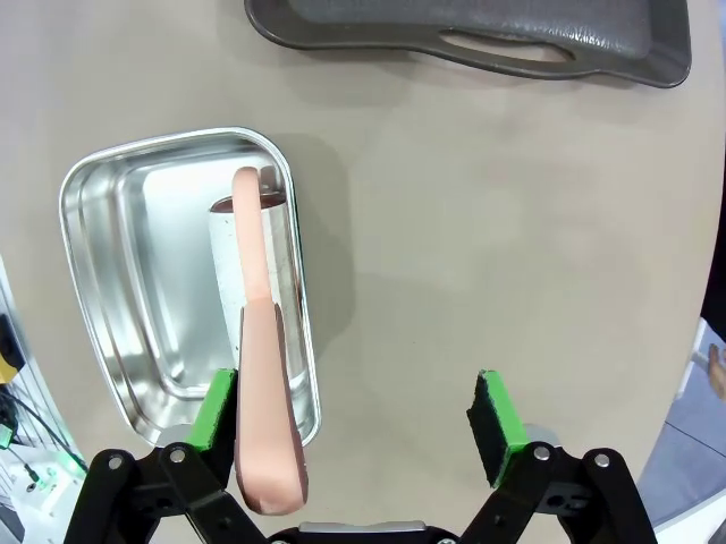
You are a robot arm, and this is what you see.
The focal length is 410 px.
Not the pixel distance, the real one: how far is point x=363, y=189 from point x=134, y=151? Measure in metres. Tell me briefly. roughly 0.129 meters
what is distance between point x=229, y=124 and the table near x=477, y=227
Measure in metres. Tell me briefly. Straight line: 0.161 meters.
